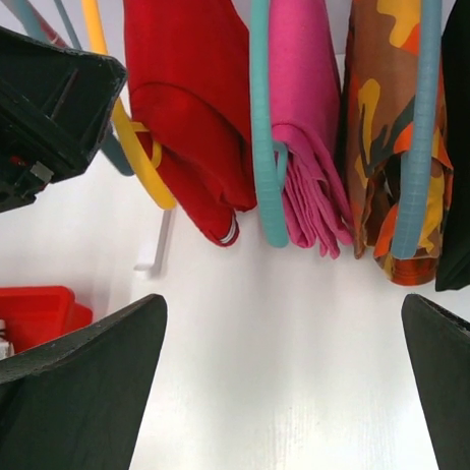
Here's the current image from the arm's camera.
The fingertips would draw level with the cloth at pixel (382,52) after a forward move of 22 cm.
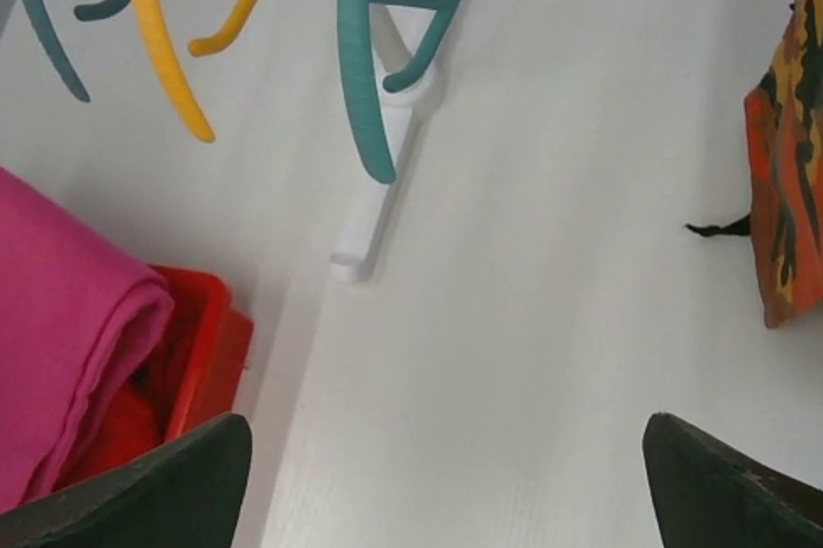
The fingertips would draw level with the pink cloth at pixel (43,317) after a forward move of 23 cm.
